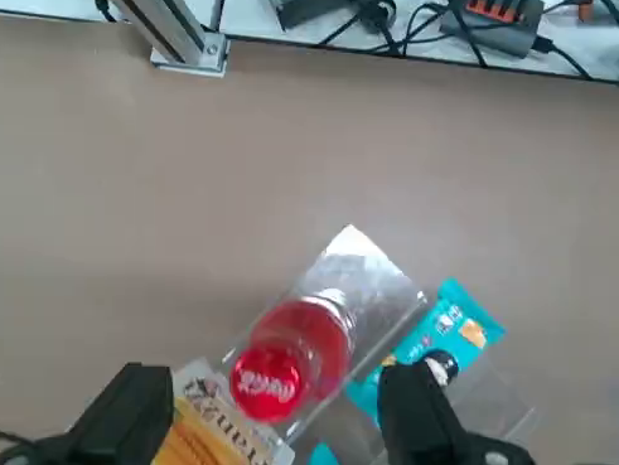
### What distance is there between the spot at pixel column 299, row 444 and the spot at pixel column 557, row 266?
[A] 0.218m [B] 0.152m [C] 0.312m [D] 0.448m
C

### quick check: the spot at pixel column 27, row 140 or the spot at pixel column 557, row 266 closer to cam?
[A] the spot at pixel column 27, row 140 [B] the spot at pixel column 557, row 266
B

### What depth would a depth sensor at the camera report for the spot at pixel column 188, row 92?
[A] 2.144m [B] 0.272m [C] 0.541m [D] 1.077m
C

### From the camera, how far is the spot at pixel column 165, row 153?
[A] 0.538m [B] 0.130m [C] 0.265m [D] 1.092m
A

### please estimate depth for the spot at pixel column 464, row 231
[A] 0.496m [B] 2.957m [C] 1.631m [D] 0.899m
A

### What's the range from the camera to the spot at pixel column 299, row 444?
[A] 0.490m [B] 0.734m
A

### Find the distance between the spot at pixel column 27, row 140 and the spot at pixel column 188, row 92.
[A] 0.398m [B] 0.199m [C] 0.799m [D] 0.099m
B

